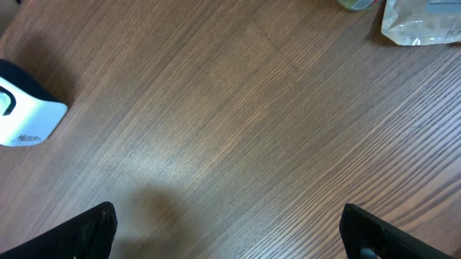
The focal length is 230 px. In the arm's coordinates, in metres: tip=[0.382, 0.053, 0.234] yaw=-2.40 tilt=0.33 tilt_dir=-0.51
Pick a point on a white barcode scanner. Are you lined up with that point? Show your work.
White barcode scanner: at (32, 111)
Going straight down, the gripper lands at: (247, 134)
Error right in the image: about -0.289 m
Error up in the image: about 0.031 m
Image right, in the arm's axes = (cos(yaw), sin(yaw)) = (cos(-2.40), sin(-2.40)) = (-0.737, -0.675)
Image up, in the arm's axes = (-sin(yaw), cos(yaw)) = (0.675, -0.737)
Move = error right * image right + error up * image up = -0.289 * (-0.737, -0.675) + 0.031 * (0.675, -0.737) = (0.234, 0.172) m
Target = tip + move = (0.382, 0.053) + (0.234, 0.172) = (0.616, 0.225) m
Distance to move = sqrt(0.234^2 + 0.172^2) = 0.290 m
Lined up (within 0.02 m)? 0.290 >= 0.02, so no
